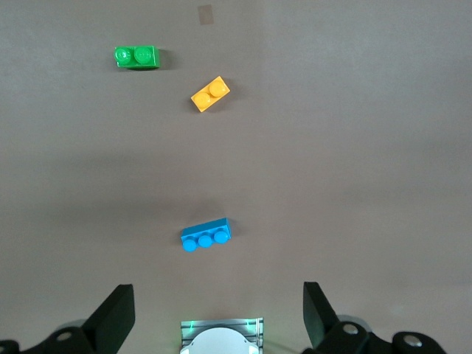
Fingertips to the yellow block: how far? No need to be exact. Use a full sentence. Right now, the yellow block is 38 centimetres from the gripper tips.
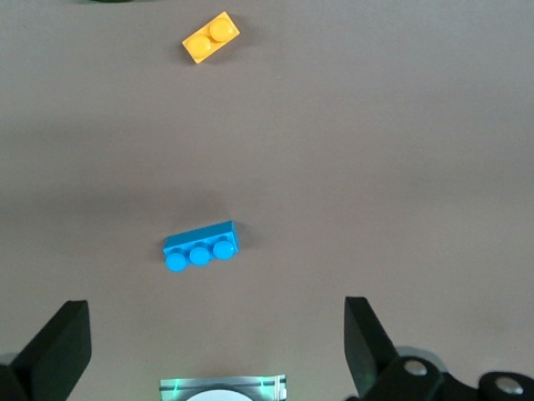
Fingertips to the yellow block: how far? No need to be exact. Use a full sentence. Right now, the yellow block is 37 centimetres from the gripper tips.
